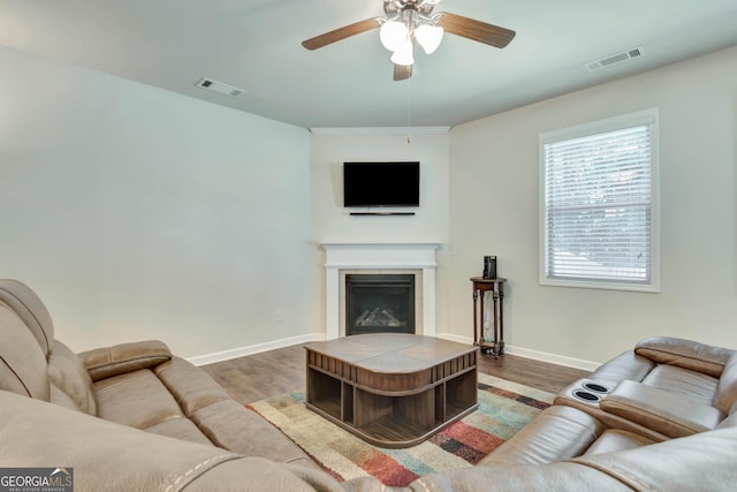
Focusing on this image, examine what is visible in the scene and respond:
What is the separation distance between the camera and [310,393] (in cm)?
261

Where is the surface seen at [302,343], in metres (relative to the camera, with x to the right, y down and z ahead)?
(-0.84, 1.24, 4.38)

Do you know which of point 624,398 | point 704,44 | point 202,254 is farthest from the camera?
point 202,254

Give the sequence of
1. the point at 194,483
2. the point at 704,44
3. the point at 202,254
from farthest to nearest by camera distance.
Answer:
the point at 202,254, the point at 704,44, the point at 194,483

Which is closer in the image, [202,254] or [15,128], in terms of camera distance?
[15,128]

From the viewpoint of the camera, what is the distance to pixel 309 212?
4559 millimetres

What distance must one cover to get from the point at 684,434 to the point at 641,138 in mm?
2885

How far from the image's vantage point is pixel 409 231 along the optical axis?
15.0ft

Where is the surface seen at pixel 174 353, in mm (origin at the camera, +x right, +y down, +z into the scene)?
(-1958, 1081, 3496)

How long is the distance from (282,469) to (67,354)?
194cm

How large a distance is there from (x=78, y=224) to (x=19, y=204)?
1.26 feet

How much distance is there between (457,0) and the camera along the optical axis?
7.13 feet

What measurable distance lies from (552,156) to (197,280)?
13.1 ft

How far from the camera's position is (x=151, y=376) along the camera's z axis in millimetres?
2016

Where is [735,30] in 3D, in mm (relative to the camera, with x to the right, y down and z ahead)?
(2638, -1549, 2492)

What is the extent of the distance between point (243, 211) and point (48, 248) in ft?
5.58

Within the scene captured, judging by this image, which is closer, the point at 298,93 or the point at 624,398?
the point at 624,398

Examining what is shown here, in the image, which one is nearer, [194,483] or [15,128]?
[194,483]

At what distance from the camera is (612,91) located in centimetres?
328

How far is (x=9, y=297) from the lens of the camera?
1.47 metres

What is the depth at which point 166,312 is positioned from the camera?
11.3ft

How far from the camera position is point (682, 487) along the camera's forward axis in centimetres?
47

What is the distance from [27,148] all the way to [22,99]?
0.38 meters
